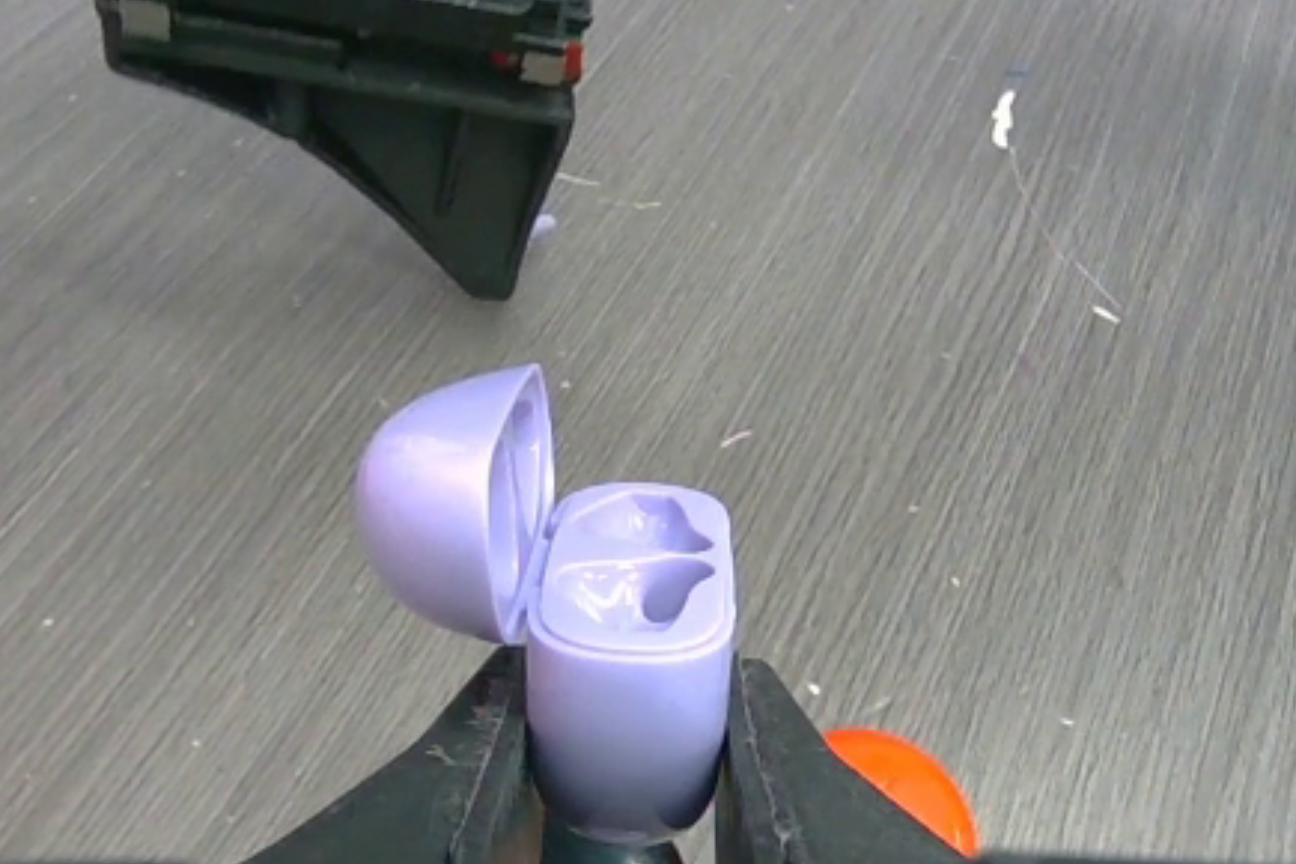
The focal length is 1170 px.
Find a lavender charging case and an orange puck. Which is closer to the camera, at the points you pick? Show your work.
Lavender charging case: pixel (612, 582), depth ≈ 12.1 cm
Orange puck: pixel (895, 764), depth ≈ 25.0 cm
Compare the depths: 12.1 < 25.0
Closer to the camera: lavender charging case
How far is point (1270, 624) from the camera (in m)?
0.294
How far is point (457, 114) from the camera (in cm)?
27.1
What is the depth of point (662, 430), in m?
0.322
